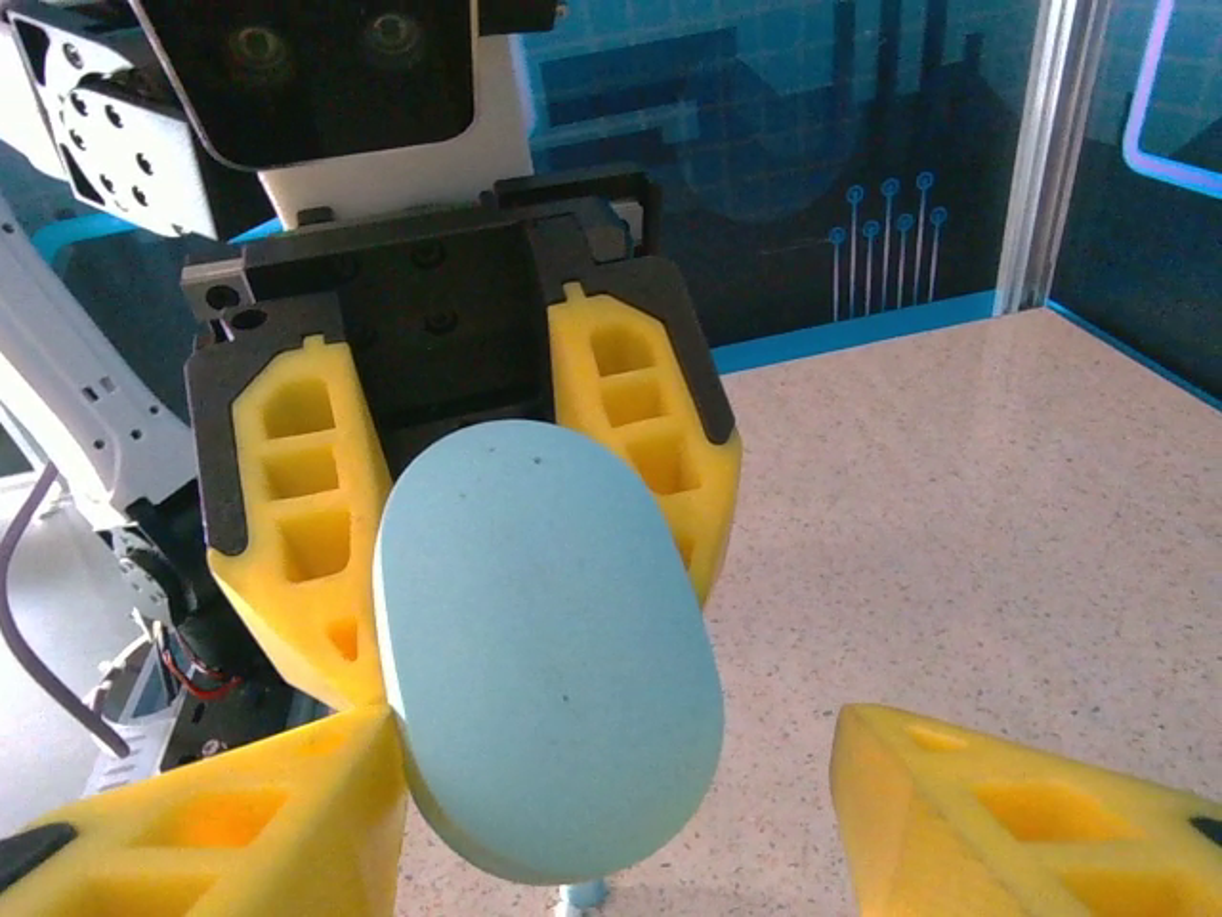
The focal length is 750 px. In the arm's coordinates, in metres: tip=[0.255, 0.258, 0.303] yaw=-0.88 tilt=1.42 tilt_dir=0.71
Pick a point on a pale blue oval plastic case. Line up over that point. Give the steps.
Pale blue oval plastic case: pixel (548, 669)
Going straight down, the gripper lands at: (624, 744)
Error right in the image ≈ -0.007 m
Error up in the image ≈ 0.001 m
Image right, in the arm's axes = (cos(yaw), sin(yaw)) = (cos(-0.88), sin(-0.88)) = (0.637, -0.771)
Image up, in the arm's axes = (-sin(yaw), cos(yaw)) = (0.771, 0.637)
Move = error right × image right + error up × image up = -0.007 × (0.637, -0.771) + 0.001 × (0.771, 0.637) = (-0.004, 0.006) m
Goal = tip + move = (0.255, 0.258) + (-0.004, 0.006) = (0.251, 0.264) m
Distance to move = √((-0.004)² + 0.006²) = 0.007 m
Lined up already (within 0.02 m)? 0.007 < 0.02, so yes
